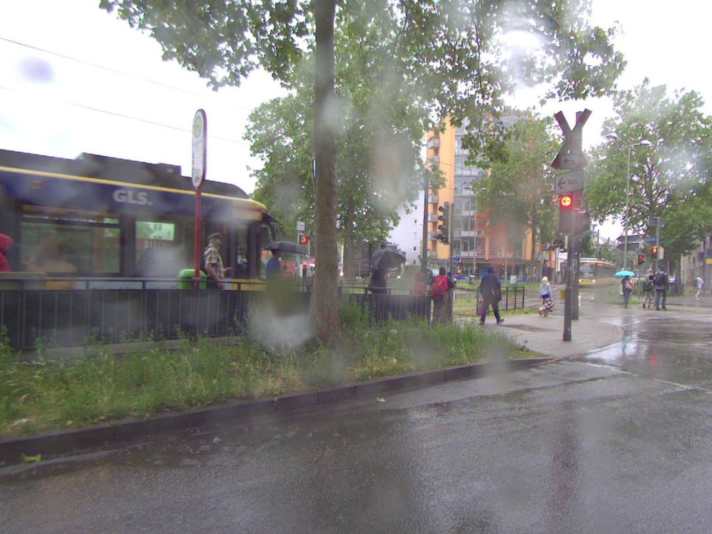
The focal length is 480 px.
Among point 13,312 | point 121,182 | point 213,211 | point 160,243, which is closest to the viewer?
point 13,312

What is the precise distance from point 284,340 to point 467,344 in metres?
3.22

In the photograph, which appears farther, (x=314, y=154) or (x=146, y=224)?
(x=146, y=224)

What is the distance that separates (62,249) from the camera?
865cm

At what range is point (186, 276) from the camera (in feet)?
25.1

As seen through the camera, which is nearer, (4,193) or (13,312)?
(13,312)

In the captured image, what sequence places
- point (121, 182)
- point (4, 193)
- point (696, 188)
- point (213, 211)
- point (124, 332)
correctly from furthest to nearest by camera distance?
1. point (696, 188)
2. point (213, 211)
3. point (121, 182)
4. point (4, 193)
5. point (124, 332)

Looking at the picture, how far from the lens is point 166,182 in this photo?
9920mm

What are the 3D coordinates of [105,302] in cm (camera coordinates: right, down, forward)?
(-341, 46, 673)

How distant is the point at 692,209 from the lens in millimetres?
32294

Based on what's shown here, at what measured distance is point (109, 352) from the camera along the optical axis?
6.55m

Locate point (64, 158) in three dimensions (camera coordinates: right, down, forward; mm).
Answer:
(-5186, -1852, 8858)

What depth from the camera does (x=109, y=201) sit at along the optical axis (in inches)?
359

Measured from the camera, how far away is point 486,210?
5719 cm

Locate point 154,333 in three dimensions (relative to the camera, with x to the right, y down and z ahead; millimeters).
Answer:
(-2486, 795, 6072)

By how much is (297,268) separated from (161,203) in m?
4.20

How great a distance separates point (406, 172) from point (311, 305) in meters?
26.5

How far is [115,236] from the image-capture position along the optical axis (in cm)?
927

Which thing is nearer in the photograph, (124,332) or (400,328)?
(124,332)

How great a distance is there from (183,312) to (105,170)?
373 cm

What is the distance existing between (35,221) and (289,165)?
18.7m

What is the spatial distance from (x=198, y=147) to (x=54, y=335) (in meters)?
3.14

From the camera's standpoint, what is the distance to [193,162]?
7601 mm
